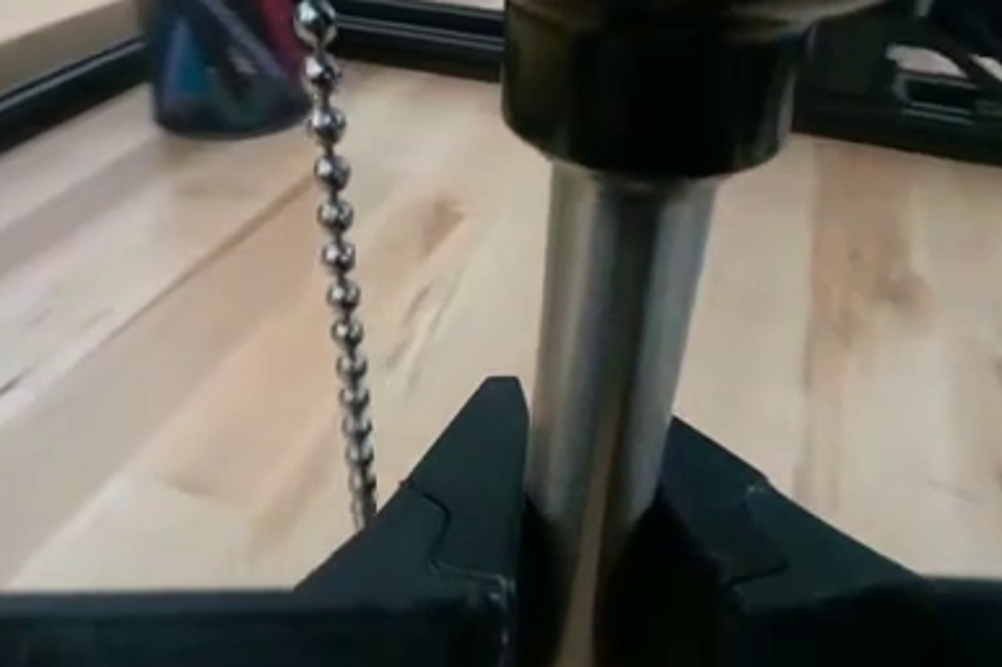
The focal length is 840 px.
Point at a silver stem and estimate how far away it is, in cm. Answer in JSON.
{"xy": [626, 224], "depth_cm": 6.2}
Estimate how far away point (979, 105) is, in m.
0.383
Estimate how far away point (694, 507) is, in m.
0.071
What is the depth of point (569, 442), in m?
0.070
